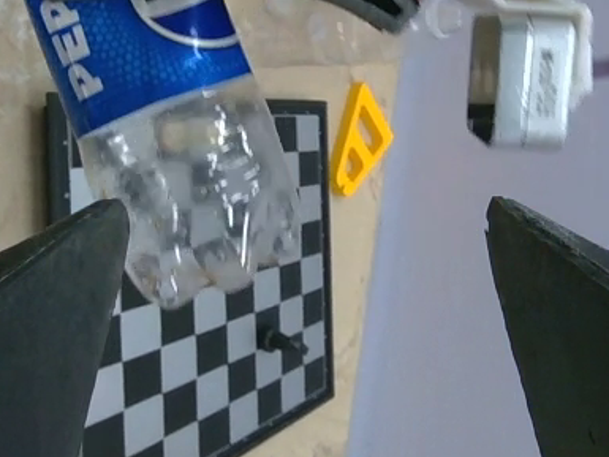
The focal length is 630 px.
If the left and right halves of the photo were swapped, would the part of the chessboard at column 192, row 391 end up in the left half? no
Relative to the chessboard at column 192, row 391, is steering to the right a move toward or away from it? away from
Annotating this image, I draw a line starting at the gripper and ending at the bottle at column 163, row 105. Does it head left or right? left
